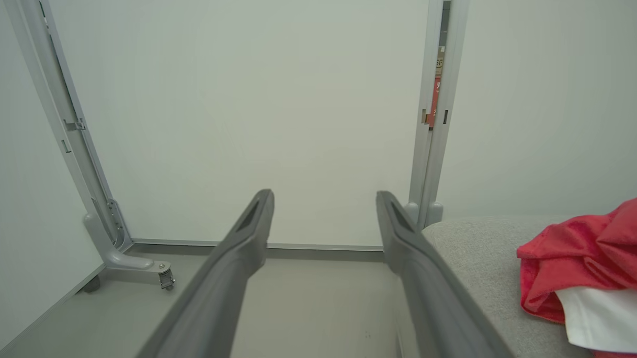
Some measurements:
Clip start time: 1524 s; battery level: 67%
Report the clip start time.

The clip start time is 1524 s.

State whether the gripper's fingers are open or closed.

The gripper's fingers are open, with a gap between them.

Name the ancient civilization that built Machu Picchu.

The Inca

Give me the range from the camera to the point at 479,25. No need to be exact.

Approximately 568 mm.

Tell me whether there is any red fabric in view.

Yes, there is red fabric on the right side of the photo.

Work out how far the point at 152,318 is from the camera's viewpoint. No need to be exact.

Maybe 683 mm.

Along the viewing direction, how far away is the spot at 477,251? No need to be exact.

Estimated at 379 mm.

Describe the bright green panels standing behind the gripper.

The panels behind the gripper aren't bright green; they are plain and whitish.

